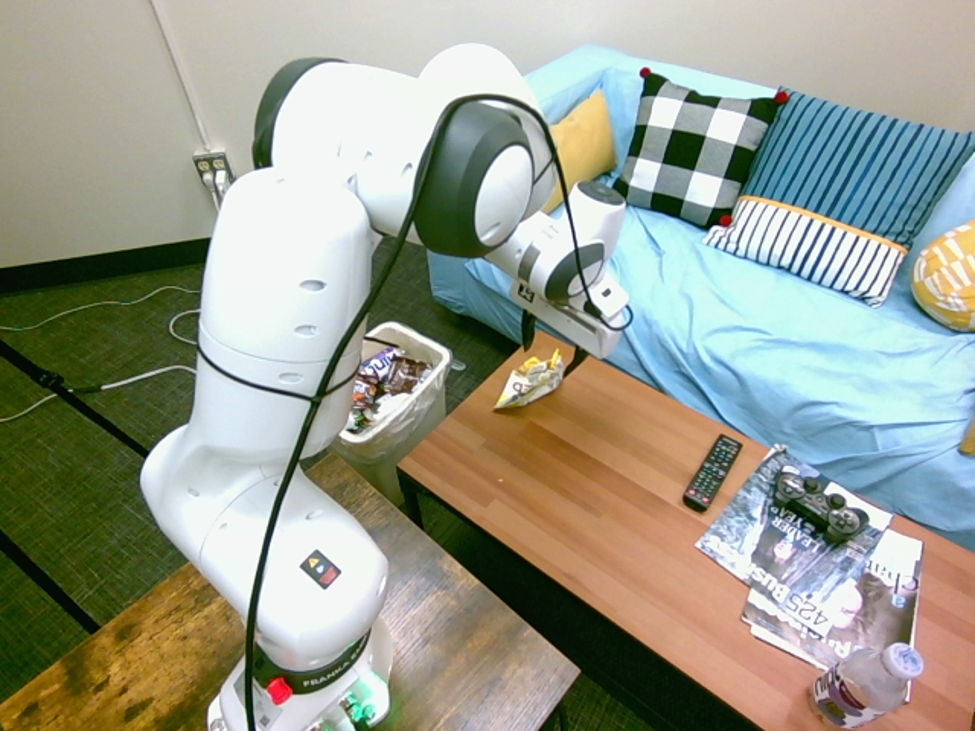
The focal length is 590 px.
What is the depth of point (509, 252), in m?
0.773
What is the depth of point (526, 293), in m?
0.962
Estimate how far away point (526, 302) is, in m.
0.973
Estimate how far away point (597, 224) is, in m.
0.770
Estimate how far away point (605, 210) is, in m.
0.767
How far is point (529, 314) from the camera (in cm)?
99.4
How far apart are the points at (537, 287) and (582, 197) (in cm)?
13.1
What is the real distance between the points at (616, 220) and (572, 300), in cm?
13.9
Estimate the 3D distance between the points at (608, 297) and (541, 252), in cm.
17.0
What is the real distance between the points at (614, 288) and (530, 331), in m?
0.181
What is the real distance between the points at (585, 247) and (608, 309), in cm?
13.5
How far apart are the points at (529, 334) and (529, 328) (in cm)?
1.3
